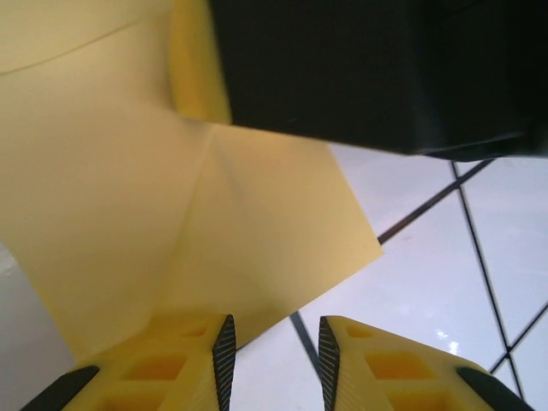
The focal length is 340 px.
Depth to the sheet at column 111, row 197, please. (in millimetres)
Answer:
91 mm
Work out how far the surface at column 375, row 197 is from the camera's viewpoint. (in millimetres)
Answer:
133 mm
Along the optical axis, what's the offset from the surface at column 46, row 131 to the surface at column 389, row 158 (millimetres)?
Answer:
52 mm
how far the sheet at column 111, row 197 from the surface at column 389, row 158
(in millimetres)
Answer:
102 mm
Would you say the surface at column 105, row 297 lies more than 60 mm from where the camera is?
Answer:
yes
